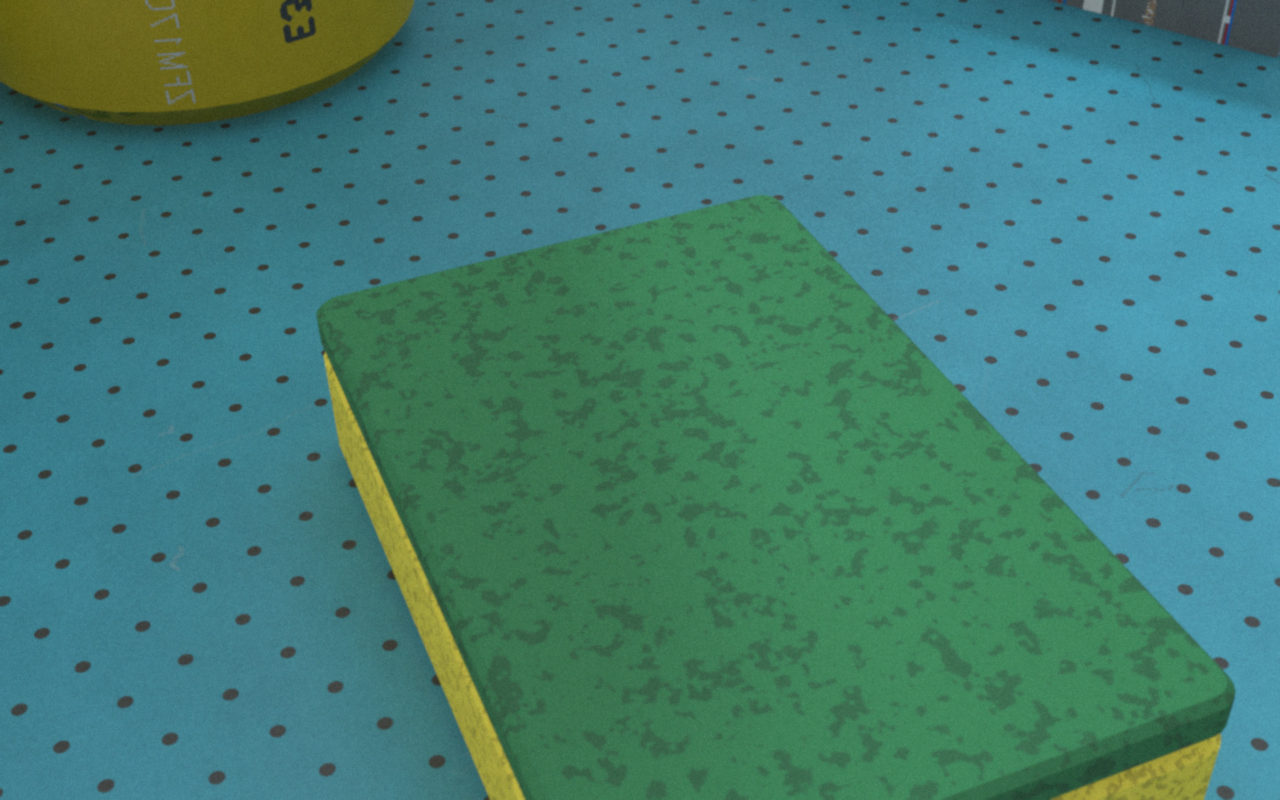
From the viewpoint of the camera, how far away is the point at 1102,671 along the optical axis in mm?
161

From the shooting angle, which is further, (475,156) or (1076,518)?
(475,156)

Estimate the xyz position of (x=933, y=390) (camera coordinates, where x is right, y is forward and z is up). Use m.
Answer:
(0.036, 0.197, 0.001)

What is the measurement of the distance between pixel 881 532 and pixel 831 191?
0.383 feet

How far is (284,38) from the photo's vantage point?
29.8 centimetres

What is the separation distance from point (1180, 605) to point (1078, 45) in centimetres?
15.7

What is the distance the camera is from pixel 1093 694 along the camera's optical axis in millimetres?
159

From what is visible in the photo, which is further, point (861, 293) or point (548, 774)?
point (861, 293)

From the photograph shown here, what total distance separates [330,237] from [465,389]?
8.5cm

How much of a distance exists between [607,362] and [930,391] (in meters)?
0.040

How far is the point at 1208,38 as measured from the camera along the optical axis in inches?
12.75

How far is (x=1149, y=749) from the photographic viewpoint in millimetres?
157

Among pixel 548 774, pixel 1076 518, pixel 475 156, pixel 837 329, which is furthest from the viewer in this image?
pixel 475 156

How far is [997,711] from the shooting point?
15.7 cm

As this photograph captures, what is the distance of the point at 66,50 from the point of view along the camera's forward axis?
0.962 feet

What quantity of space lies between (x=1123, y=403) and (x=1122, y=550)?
0.031m

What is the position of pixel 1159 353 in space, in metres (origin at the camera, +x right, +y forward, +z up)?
(0.078, 0.243, 0.007)

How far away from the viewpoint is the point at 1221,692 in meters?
0.159

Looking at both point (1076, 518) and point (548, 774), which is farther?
point (1076, 518)

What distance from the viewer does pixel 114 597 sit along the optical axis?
0.208 meters

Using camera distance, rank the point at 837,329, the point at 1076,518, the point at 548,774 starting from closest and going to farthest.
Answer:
the point at 548,774, the point at 1076,518, the point at 837,329

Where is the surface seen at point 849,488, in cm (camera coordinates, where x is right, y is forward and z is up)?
(2.4, 18.4, -1.0)

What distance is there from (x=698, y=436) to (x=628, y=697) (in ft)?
0.135
